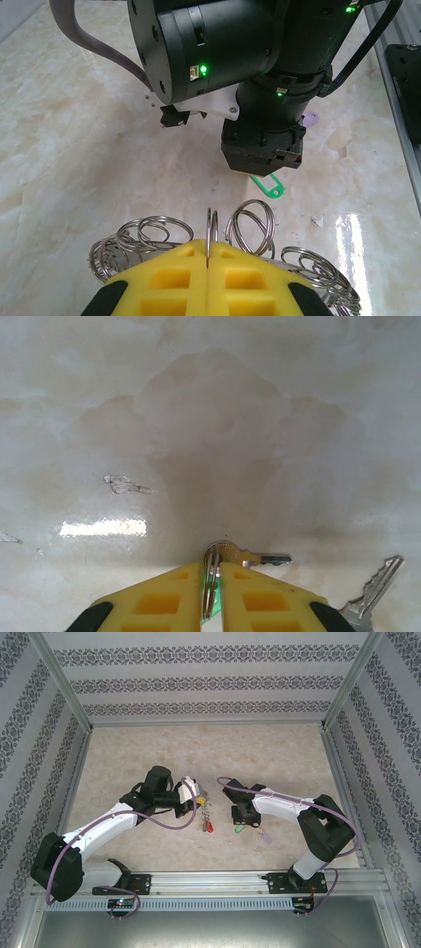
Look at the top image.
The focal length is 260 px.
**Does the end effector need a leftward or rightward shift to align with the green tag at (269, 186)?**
right

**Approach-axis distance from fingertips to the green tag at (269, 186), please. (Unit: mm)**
about 182 mm

